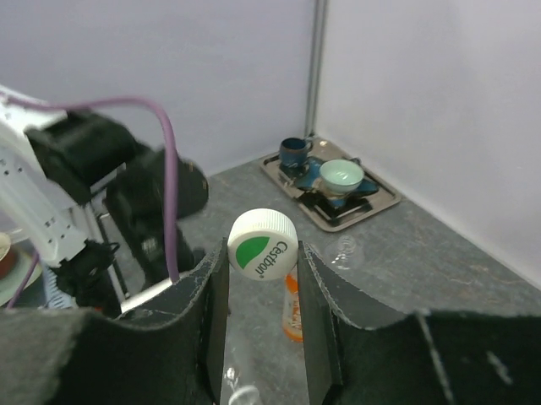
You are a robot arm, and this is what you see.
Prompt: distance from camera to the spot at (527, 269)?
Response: Approximately 68.9 cm.

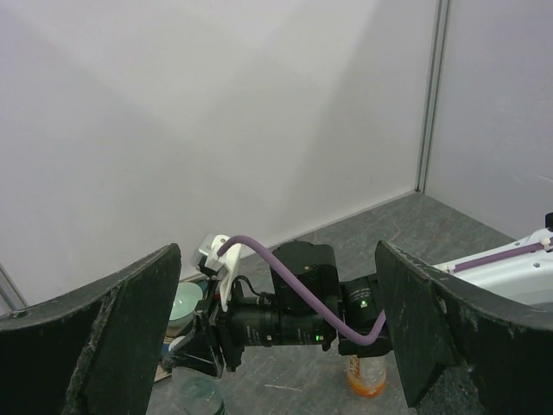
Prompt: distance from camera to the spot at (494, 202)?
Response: Approximately 96.5 cm.

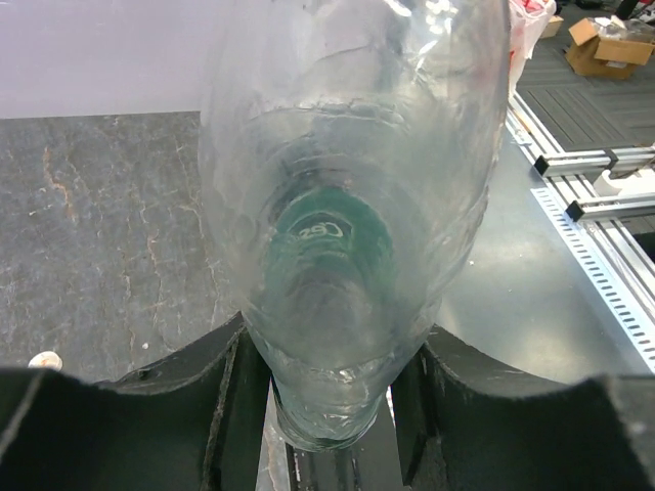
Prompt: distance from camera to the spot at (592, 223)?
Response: Approximately 66.7 cm.

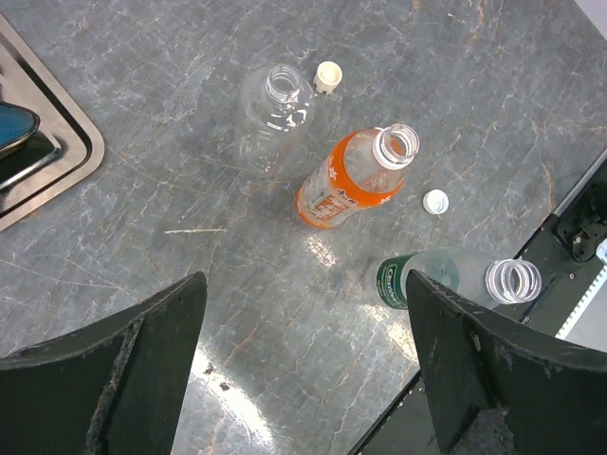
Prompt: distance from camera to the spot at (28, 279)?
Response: Approximately 38.0 cm.

